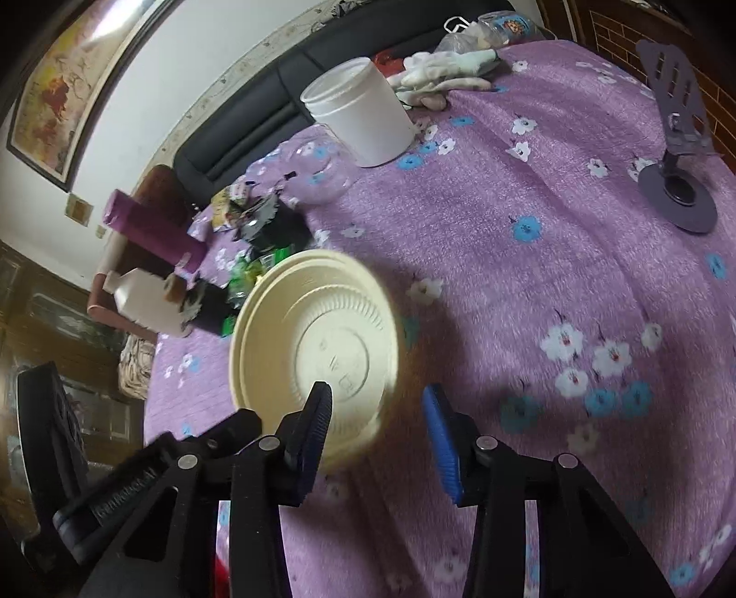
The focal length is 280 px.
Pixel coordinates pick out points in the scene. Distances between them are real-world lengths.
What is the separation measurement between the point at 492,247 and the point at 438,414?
0.14m

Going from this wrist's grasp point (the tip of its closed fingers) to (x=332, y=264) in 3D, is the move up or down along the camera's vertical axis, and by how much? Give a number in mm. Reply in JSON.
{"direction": "up", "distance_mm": 70}

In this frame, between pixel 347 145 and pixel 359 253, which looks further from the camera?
pixel 347 145

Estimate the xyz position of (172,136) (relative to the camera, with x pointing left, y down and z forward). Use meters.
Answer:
(1.199, -1.063, 1.090)

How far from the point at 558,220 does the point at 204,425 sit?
409 millimetres

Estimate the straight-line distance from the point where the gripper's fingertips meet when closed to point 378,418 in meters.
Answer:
0.02

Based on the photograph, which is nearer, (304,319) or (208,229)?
(304,319)

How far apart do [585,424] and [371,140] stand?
0.30 m

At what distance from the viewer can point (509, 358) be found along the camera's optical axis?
15.7 cm

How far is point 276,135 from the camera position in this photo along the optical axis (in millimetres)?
1041

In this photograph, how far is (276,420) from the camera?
0.646ft

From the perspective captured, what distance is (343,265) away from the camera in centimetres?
17.1

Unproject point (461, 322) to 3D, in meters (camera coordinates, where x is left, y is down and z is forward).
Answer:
(-0.056, 0.004, 0.179)

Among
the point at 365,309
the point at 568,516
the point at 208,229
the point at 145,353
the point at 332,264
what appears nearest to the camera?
the point at 568,516

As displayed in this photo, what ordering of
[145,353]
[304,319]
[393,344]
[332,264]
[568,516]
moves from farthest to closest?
[145,353] > [304,319] > [332,264] > [393,344] > [568,516]

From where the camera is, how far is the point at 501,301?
6.71 inches

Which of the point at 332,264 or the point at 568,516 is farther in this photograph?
the point at 332,264

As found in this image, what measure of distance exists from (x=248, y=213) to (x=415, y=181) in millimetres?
177

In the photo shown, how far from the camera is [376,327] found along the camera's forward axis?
19.6 centimetres

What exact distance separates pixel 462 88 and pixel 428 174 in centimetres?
14.7

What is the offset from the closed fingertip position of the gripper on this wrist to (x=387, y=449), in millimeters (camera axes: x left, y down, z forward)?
(-7, 52, 44)

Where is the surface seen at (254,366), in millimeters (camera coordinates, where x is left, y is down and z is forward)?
(97, 40, 211)

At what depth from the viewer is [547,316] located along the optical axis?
153mm

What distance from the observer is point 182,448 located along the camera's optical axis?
0.08 meters

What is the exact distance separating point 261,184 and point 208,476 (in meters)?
0.43

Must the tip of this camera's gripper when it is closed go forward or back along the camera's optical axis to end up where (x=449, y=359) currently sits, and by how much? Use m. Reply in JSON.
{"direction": "forward", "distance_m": 0.045}

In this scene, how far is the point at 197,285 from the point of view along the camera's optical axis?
286 millimetres
